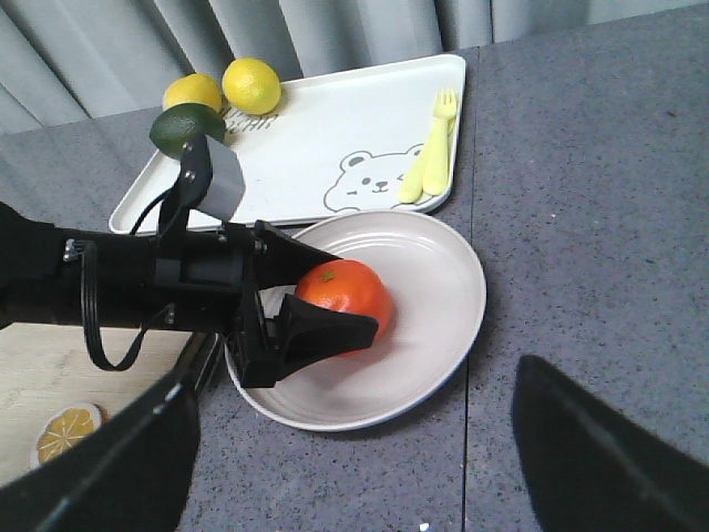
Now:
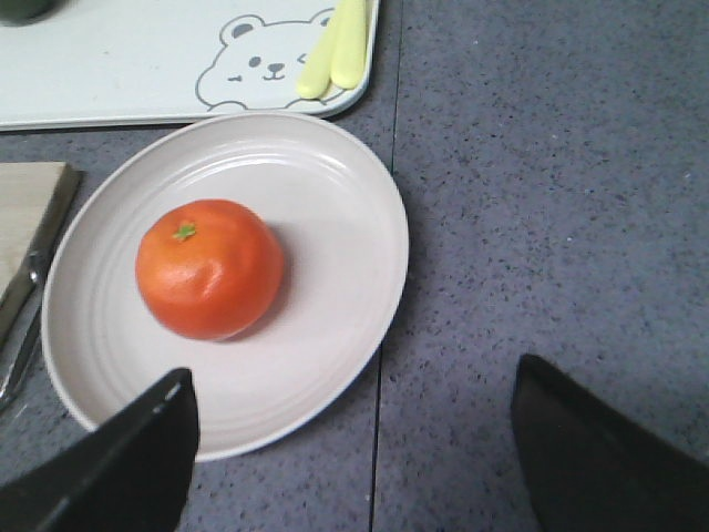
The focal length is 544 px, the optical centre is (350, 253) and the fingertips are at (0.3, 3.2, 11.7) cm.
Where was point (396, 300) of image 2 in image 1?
[475, 330]
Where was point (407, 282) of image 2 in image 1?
[485, 322]
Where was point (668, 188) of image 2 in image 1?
[687, 254]
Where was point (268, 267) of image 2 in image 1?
[381, 306]
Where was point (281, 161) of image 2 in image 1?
[390, 243]
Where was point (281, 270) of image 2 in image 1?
[391, 312]
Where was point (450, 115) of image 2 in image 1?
[514, 210]
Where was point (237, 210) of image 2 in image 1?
[361, 266]
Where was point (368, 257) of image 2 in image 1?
[455, 304]
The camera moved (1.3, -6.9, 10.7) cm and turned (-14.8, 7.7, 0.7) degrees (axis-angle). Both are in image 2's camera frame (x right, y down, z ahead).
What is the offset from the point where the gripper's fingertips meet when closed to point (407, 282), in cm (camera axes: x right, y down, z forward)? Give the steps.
In image 1: (485, 322)
Lens distortion: small
Corrected for the turn = (485, 322) rotated by (14.8, -7.7, -0.7) degrees = (409, 179)
Disparity in y = 179 - 282 = -103 px
Pixels from centre = 179 - 253 = -74 px
Depth = (focal length × move down - pixels from centre × move ahead) / disparity = (544 × (-6.9) - (-74) × 10.7) / (-103) = (-3753.6 - (-791.8)) / (-103) = -2961.8 / (-103) = 28.8 cm
Right of the camera = (x - centre x) × depth / focal length = (407 - 350) × 28.8 / 544 = 3.0 cm
Down from the camera = (y - centre y) × depth / focal length = (282 - 253) × 28.8 / 544 = 1.5 cm
From the fingertips = (right, down, depth) - fingertips = (3.0, 1.5, 28.8) - (0.3, 3.2, 11.7) = (2.7, -1.7, 17.1) cm
Would closing now pinch that exact spot? no
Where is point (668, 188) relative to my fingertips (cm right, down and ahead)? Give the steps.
In image 1: (687, 254)
Lens distortion: small
Corrected for the turn = (687, 254) rotated by (14.8, -7.7, -0.7) degrees = (601, 112)
Disparity in y = 112 - 188 = -76 px
Pixels from centre = 112 - 253 = -141 px
Depth = (focal length × move down - pixels from centre × move ahead) / disparity = (544 × (-6.9) - (-141) × 10.7) / (-76) = (-3753.6 - (-1508.7)) / (-76) = -2244.9 / (-76) = 29.5 cm
Right of the camera ≈ 17.0 cm
Down from the camera ≈ -3.4 cm
From the fingertips = (right, down, depth) - fingertips = (17.0, -3.4, 29.5) - (0.3, 3.2, 11.7) = (16.7, -6.6, 17.8) cm
Would closing now pinch that exact spot? no
